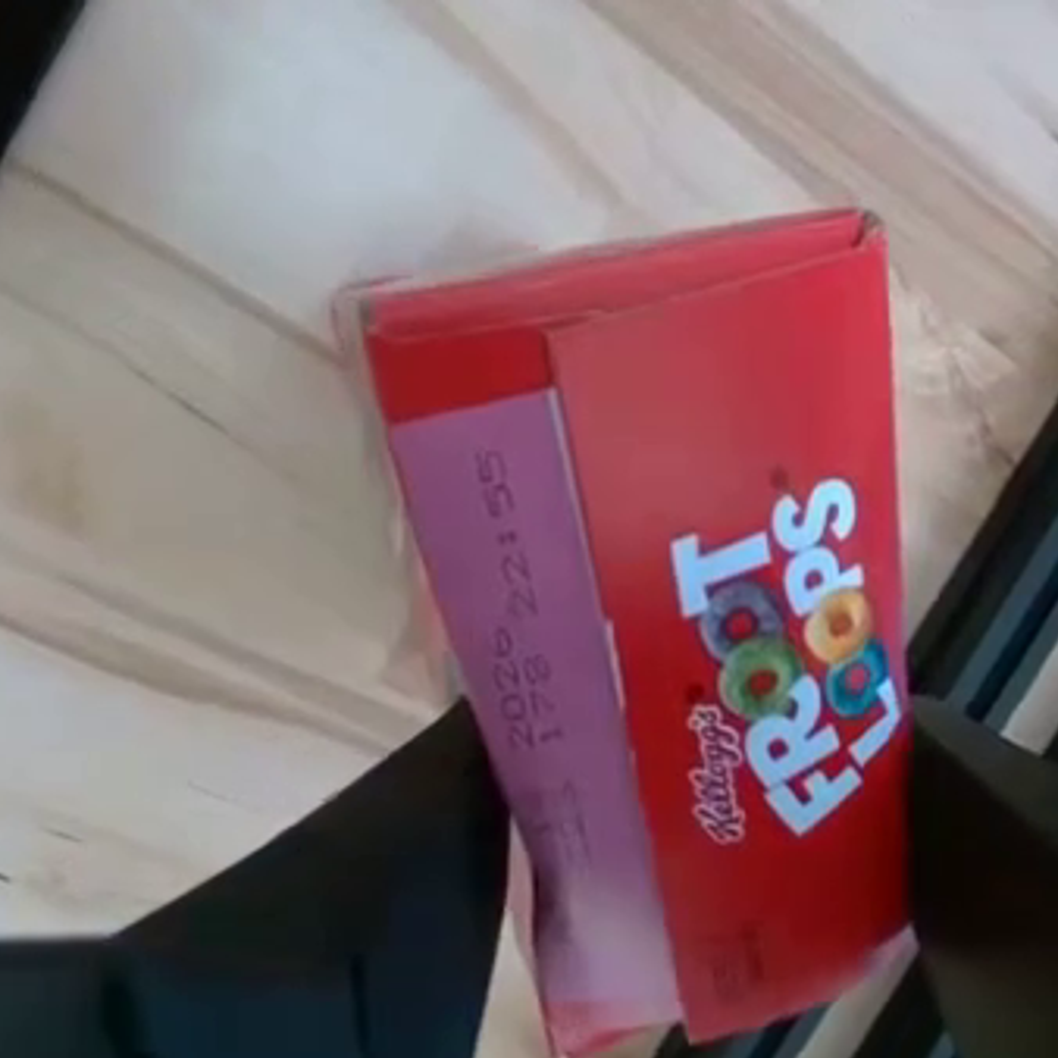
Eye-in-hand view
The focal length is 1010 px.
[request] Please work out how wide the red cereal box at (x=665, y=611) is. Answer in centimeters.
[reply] The red cereal box at (x=665, y=611) has a width of 3.8 centimeters.
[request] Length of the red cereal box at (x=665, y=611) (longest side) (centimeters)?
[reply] The longest side of the red cereal box at (x=665, y=611) is approximately 7.1 centimeters.
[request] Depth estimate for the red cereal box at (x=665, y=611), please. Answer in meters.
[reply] The estimated depth of the red cereal box at (x=665, y=611) from the camera is 0.081 meters.
